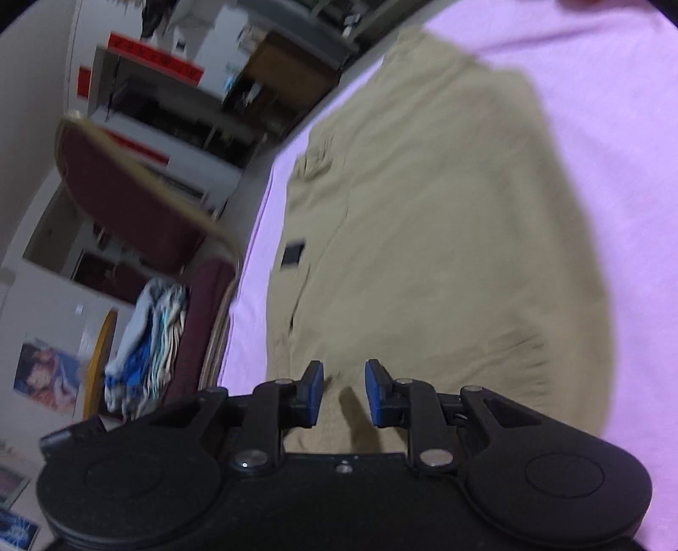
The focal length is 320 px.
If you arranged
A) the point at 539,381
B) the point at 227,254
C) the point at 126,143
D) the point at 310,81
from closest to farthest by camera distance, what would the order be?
1. the point at 539,381
2. the point at 227,254
3. the point at 310,81
4. the point at 126,143

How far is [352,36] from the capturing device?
159.1cm

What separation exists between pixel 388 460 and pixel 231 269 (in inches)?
21.52

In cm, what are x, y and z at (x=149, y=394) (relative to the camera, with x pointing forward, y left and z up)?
(44.4, 33.3, -17.3)

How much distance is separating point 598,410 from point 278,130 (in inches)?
104.70

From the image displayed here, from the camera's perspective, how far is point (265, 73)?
5.817 ft

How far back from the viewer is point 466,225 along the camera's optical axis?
0.583 ft

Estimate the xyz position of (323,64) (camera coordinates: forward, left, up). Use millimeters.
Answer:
(1868, 155, 1677)

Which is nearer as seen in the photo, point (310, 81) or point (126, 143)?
point (310, 81)

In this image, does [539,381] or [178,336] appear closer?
[539,381]

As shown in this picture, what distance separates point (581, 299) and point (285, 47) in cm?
241.4

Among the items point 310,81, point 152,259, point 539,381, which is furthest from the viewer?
point 310,81

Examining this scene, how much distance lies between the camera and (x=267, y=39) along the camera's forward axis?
160.8cm

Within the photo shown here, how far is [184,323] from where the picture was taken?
523 millimetres

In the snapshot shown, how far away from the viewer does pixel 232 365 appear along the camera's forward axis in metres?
0.404

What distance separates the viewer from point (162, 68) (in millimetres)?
1942

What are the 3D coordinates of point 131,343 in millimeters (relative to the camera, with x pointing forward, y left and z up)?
(455, 371, -88)

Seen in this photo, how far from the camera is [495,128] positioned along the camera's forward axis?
0.594 feet

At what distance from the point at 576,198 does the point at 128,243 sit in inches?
34.50

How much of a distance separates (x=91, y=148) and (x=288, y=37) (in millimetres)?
1936

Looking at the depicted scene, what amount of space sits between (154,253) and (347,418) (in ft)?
2.240

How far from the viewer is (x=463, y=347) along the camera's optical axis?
15.7cm

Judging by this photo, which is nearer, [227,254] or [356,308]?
[356,308]
